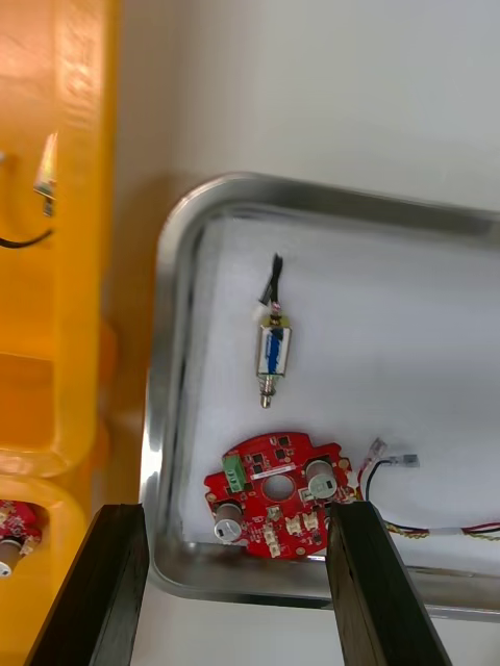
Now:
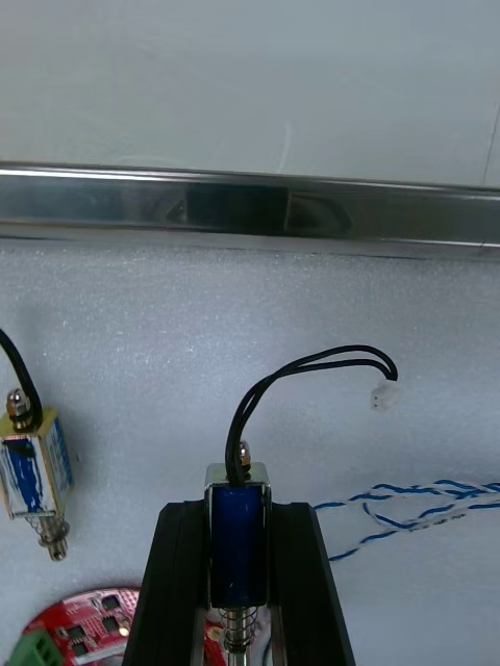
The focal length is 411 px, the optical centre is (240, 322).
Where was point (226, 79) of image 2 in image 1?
[421, 145]
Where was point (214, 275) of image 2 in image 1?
[391, 250]
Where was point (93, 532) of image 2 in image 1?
[282, 396]
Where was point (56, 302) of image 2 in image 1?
[301, 255]
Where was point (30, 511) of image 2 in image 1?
[269, 372]
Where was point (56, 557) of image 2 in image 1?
[266, 405]
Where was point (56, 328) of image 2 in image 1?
[296, 270]
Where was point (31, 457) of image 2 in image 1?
[280, 340]
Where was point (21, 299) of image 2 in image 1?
[282, 252]
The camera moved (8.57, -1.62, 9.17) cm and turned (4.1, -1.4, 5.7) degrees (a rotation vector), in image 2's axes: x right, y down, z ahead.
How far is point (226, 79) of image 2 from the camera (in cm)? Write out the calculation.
In image 1: (421, 145)
Lens distortion: small
Without the rotation = (421, 145) rotated by (-4.1, 1.4, -5.7) degrees = (411, 160)
Shift in x = 411 - 226 = 185 px
Pixels from centre = 411 - 240 = 171 px
Depth = (focal length * move right - pixels from centre * move ahead) / shift = (411 * 8.57 - 171 * 9.17) / 185 = (3522.27 - 1568.07) / 185 = 1954.2 / 185 = 10.6 cm
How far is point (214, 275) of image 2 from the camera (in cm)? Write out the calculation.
In image 1: (391, 250)
Lens distortion: small
Without the rotation = (391, 250) rotated by (-4.1, 1.4, -5.7) degrees = (394, 264)
Shift in x = 394 - 214 = 180 px
Pixels from centre = 394 - 240 = 154 px
Depth = (focal length * move right - pixels from centre * move ahead) / shift = (411 * 8.57 - 154 * 9.17) / 180 = (3522.27 - 1412.18) / 180 = 2110.09 / 180 = 11.7 cm
